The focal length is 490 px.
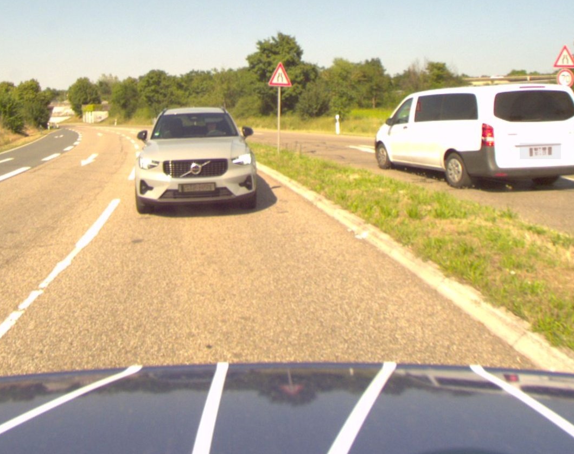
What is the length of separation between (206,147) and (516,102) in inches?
186

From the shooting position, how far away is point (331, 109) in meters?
42.3

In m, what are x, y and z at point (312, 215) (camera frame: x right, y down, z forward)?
(0.35, -0.22, 7.99)

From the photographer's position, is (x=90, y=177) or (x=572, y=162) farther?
(x=90, y=177)

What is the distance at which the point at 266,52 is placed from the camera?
44.7 metres

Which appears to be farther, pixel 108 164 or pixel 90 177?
pixel 108 164

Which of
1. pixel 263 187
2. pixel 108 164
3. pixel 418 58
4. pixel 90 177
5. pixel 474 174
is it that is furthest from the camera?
pixel 418 58

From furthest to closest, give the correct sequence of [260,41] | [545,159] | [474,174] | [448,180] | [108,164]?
[260,41]
[108,164]
[448,180]
[474,174]
[545,159]

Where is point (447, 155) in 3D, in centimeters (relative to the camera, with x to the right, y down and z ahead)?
(289, -137, 949)

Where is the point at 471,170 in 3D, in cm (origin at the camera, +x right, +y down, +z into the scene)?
(305, -100, 882)

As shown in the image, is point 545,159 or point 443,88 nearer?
point 545,159

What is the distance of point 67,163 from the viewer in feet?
54.6

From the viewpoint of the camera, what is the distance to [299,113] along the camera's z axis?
1719 inches

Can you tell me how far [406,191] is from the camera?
890 centimetres

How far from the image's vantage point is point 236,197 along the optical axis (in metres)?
7.05

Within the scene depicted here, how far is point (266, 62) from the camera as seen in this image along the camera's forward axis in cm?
4414

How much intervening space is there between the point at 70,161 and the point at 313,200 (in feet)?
40.2

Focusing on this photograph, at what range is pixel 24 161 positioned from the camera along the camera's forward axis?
58.9ft

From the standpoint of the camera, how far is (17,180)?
1267 centimetres

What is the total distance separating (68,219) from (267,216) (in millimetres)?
3220

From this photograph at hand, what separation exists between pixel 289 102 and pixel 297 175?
36.3m

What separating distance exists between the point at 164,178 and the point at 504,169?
5.17m

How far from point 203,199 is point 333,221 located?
1874mm
